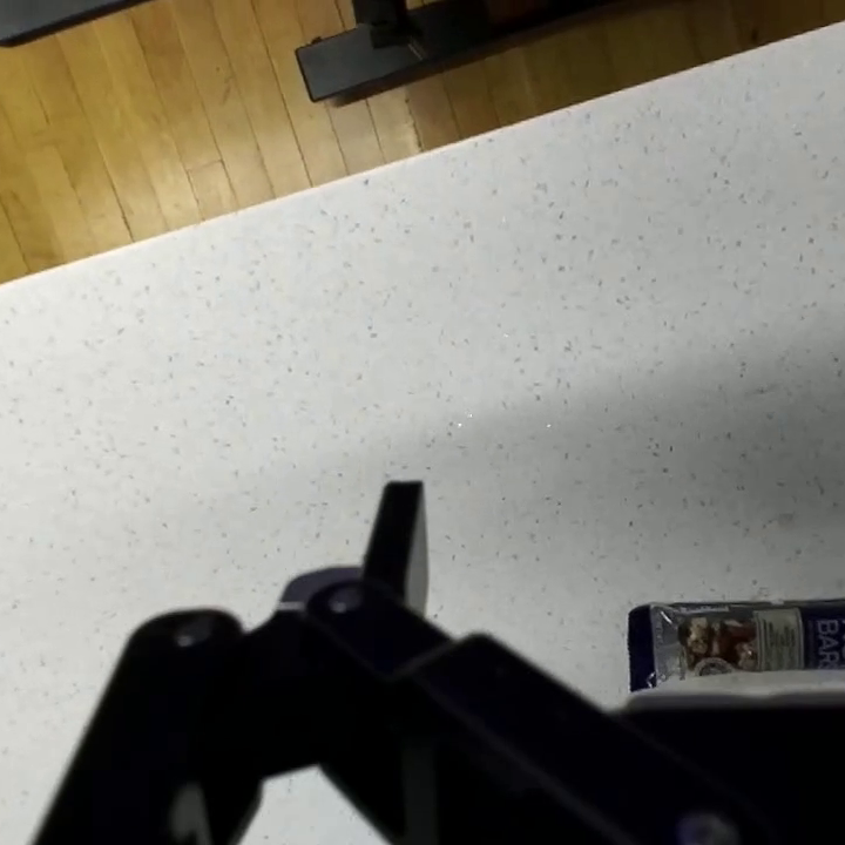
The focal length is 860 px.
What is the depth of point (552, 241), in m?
0.424
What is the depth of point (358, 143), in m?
1.268
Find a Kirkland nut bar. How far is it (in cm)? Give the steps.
Pixel: (724, 637)
Edges: (780, 602), (784, 670)
Apparent span = √((784 - 780)² + (670 - 602)²) = 68 px
Real span ≈ 3.5 cm
Distance = focal length × real span / apparent span = 860 × 3.5 / 68 = 44.3 cm
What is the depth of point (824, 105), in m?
0.401
